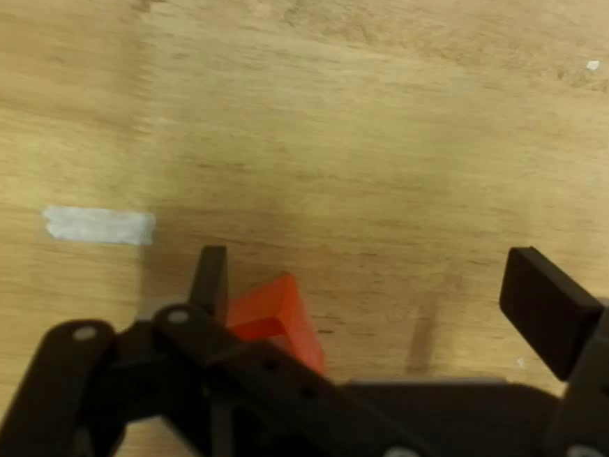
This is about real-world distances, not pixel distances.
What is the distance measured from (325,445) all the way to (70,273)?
0.157 m

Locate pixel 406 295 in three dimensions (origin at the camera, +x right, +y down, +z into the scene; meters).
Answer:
(0.043, 0.029, 0.221)

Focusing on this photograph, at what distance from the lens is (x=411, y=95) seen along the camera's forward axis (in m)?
0.208

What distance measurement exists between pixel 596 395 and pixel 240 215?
0.468 feet

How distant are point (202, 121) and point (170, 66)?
0.023m

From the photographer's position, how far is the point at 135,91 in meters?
0.190

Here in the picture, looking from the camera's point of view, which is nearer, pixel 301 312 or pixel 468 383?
pixel 468 383

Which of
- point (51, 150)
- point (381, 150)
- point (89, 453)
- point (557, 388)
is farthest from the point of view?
point (557, 388)

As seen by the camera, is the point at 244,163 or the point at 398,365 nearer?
the point at 244,163

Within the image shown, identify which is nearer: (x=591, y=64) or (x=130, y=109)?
(x=130, y=109)

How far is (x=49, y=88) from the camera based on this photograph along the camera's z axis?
18.5 centimetres

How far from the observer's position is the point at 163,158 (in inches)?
7.70

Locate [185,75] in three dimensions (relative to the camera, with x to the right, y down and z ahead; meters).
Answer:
(-0.045, -0.058, 0.192)

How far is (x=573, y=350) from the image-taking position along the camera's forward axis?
131 millimetres

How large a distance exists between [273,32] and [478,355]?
16.3 centimetres

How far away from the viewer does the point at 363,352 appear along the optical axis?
0.729 feet

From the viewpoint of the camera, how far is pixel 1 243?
0.190m

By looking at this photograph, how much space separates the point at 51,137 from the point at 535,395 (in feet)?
0.582

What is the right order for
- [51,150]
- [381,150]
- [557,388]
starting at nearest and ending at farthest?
1. [51,150]
2. [381,150]
3. [557,388]

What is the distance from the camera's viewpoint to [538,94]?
0.709 feet

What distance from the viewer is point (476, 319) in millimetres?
228

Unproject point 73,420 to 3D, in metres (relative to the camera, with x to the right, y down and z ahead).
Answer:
(-0.037, 0.031, 0.081)
